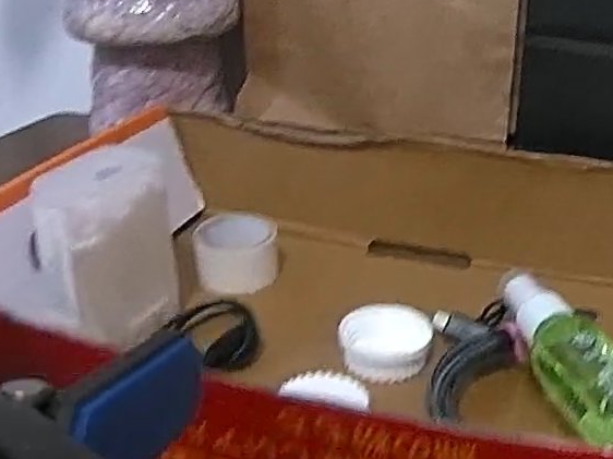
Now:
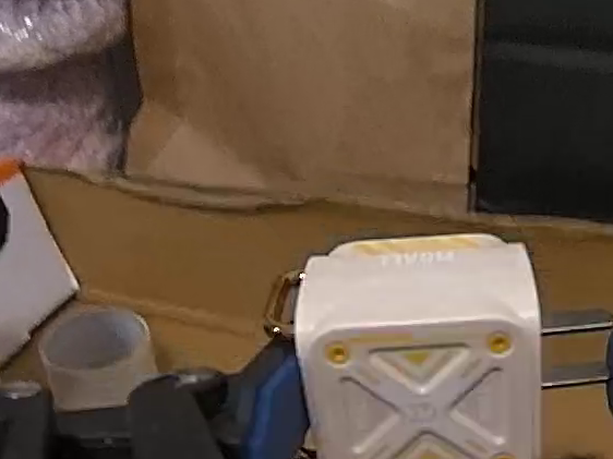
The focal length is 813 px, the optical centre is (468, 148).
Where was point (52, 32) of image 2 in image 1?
[187, 15]
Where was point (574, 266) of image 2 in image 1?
[579, 190]
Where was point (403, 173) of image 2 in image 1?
[457, 132]
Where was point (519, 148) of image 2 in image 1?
[546, 110]
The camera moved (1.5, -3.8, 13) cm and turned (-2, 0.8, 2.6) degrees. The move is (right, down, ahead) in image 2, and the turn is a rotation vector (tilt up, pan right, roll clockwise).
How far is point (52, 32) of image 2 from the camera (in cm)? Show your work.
Same point in image 1: (187, 15)
Lens distortion: too large to triangulate
Depth by eye ≈ 37.6 cm
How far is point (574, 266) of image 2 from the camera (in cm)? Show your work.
Same point in image 1: (579, 190)
Lens distortion: small
With the camera's turn undone = (579, 190) rotated by (2, -0.8, -2.6) degrees = (568, 157)
Shift in y = 157 − 266 = -109 px
Pixels from centre = 157 − 148 = 9 px
Depth = (focal length × move down − pixels from centre × move ahead) ÷ shift = (813 × (-3.8) − 9 × 13) ÷ (-109) = (-3089.4 − 117) ÷ (-109) = -3206.4 ÷ (-109) = 29.4 cm
